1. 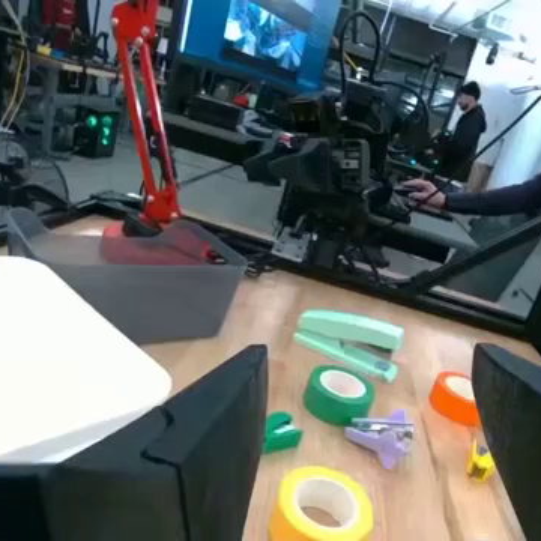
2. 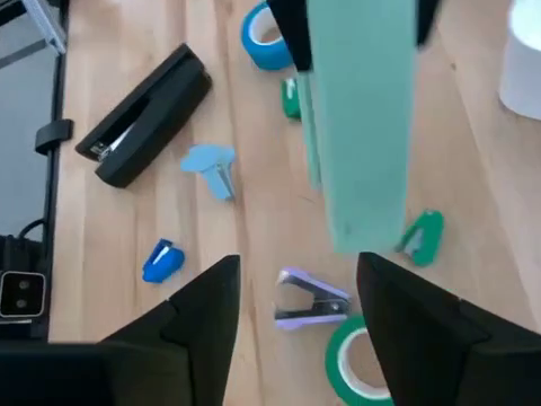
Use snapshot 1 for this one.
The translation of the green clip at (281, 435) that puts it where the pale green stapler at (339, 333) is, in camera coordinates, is 4.8 cm to the right, 5.9 cm up and 15.6 cm forward.
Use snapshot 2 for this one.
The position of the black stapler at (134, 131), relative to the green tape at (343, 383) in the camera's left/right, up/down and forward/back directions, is 17.5 cm to the left, 18.6 cm up and 11.7 cm forward.
